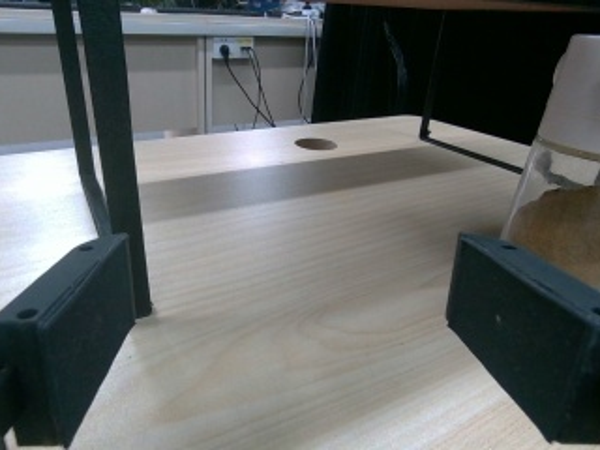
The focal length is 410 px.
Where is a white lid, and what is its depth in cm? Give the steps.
Position in the image: (578, 126)
Endpoints: (597, 36), (597, 152)
Span in the image = 152 - 36 = 116 px
Physical span: about 4.3 cm
Distance from the camera = focal length * physical span / span in the image = 410 * 4.3 / 116 = 15.2 cm
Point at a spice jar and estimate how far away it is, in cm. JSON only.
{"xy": [582, 212], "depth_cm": 16.7}
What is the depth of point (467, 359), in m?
0.16
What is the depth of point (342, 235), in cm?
24.0
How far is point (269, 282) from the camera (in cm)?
19.6
